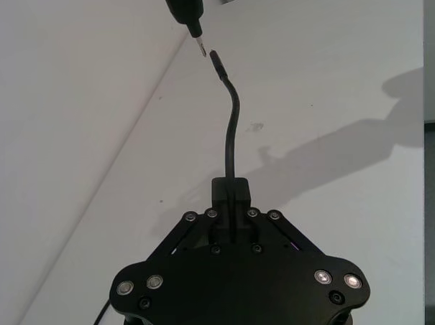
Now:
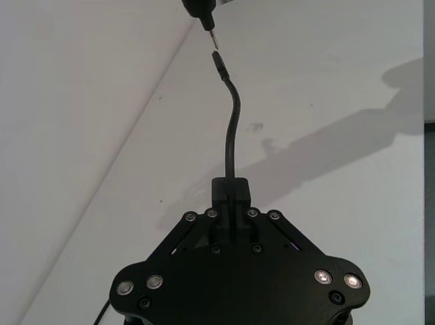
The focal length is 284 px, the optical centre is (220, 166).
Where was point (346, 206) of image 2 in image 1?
[346, 207]
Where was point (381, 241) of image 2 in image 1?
[381, 242]
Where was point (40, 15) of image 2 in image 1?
[40, 15]
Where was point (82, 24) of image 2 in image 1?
[81, 25]
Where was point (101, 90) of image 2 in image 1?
[101, 91]
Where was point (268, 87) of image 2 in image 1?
[268, 87]
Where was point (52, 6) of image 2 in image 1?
[52, 7]
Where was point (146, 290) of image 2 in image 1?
on the gripper
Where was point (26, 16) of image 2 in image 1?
[26, 16]
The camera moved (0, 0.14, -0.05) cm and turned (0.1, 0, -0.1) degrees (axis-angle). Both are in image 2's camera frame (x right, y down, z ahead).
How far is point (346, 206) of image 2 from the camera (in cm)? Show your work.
Same point in image 1: (346, 207)
Lens distortion: small
Without the rotation = (346, 207) rotated by (-0.1, 0, 0.1) degrees = (346, 208)
Shift in y = 208 - 206 = 2 px, too small to triangulate
Depth by eye: about 33.6 cm
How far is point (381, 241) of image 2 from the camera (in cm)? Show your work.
Same point in image 1: (381, 242)
Lens distortion: small
Without the rotation = (381, 242) rotated by (-0.1, 0, 0.1) degrees = (381, 243)
Shift in y = 243 - 241 = 2 px, too small to triangulate
Depth by eye: about 29.8 cm
